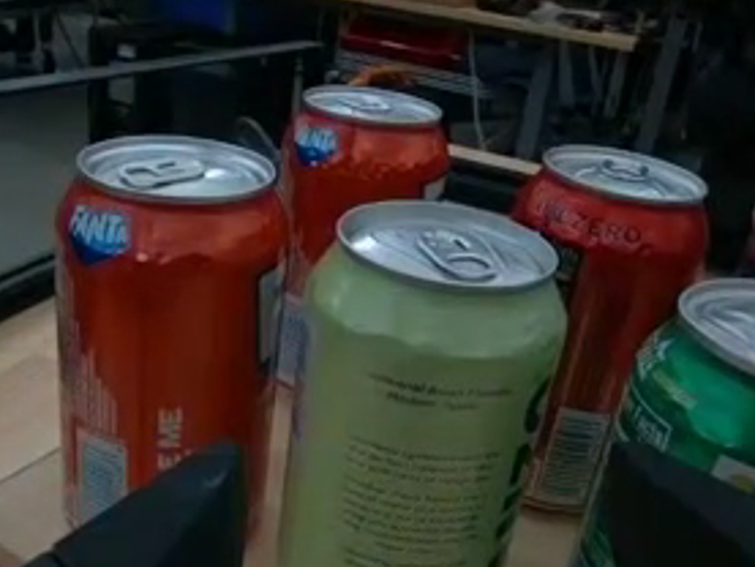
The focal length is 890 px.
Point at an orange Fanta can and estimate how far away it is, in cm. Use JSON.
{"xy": [173, 325], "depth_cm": 23.3}
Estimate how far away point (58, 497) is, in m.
0.301
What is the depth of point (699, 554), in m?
0.083
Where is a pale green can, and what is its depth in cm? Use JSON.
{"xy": [421, 440], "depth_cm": 20.6}
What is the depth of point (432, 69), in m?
3.480
